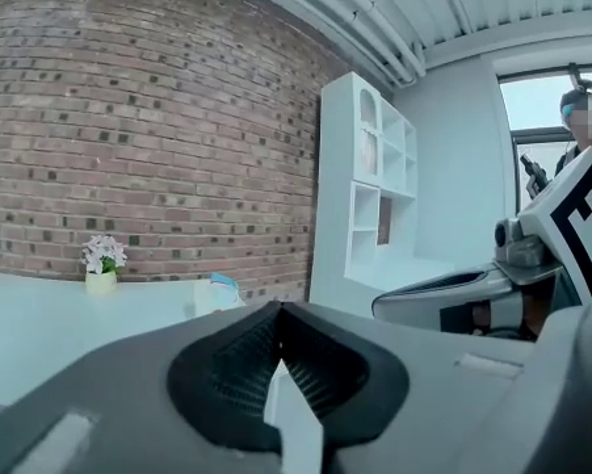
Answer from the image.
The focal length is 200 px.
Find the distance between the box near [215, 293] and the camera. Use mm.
About 495 mm

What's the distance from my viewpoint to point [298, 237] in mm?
About 1186 mm

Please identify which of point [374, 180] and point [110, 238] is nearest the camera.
Point [110, 238]

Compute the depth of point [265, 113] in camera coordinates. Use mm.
About 917 mm

